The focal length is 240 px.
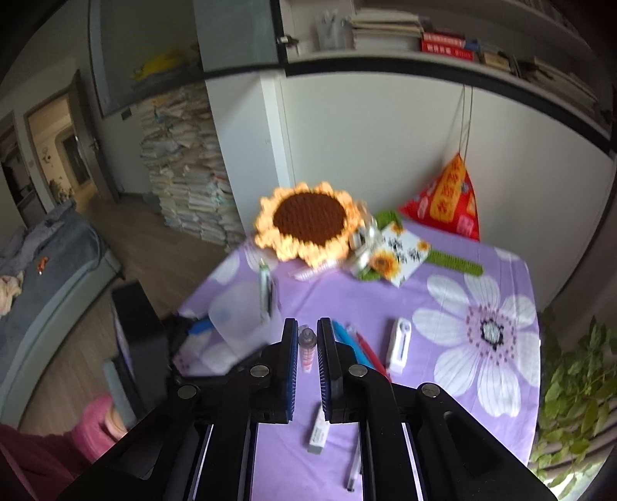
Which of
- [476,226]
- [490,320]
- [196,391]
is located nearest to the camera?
[196,391]

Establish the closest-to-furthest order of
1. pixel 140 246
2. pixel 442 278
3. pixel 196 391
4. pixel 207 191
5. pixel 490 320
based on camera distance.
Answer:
pixel 196 391
pixel 490 320
pixel 442 278
pixel 207 191
pixel 140 246

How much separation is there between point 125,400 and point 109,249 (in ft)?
4.714

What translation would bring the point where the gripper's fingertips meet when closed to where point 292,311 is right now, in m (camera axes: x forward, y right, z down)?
(0.217, -0.021, 0.035)

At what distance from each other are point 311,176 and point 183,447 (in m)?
0.782

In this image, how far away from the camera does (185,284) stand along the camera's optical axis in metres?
1.141

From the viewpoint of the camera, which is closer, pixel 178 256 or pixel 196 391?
pixel 196 391

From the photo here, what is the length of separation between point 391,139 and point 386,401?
0.640 metres

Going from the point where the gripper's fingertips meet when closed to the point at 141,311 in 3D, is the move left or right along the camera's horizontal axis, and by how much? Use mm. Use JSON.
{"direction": "left", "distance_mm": 117}

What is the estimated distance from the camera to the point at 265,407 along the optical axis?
6.8cm

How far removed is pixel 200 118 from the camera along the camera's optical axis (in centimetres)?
77.6

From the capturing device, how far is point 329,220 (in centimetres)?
39.8

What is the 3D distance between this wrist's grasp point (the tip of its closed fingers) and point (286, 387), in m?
0.055

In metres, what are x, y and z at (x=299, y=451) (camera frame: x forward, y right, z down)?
(0.203, -0.008, 0.209)

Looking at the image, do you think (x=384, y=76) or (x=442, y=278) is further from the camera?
(x=384, y=76)

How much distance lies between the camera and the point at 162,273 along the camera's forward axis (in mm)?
1218

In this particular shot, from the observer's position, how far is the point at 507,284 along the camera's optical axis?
32.1 cm

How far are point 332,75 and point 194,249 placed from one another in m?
1.213

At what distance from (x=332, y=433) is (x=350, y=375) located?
0.207 metres

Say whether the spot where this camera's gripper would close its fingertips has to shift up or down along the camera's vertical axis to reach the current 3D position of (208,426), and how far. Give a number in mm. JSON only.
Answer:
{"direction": "down", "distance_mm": 19}

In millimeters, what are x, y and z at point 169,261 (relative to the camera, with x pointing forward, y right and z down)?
(1291, -843, -15)

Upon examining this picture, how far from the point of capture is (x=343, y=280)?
14.91 inches

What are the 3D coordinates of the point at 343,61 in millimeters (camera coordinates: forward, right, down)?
(452, 98, -534)

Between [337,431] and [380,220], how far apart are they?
360mm

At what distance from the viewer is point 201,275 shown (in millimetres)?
1177

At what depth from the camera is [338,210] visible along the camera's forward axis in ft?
1.373

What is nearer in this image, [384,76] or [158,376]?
[158,376]
